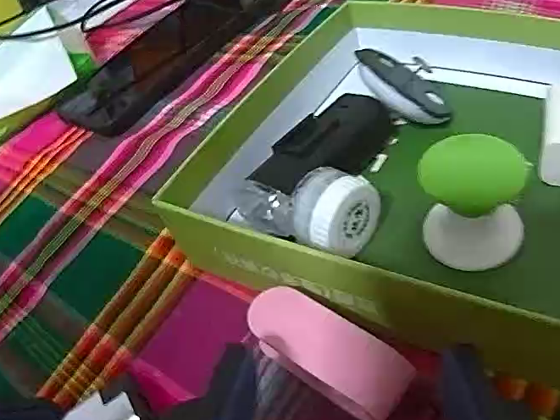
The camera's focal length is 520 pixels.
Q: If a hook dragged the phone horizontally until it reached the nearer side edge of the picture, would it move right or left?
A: left
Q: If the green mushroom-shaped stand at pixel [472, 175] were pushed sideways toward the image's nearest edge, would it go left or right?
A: right
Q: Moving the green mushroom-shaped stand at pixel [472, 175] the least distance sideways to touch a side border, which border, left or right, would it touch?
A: right
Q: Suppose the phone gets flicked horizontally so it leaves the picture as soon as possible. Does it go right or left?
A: left
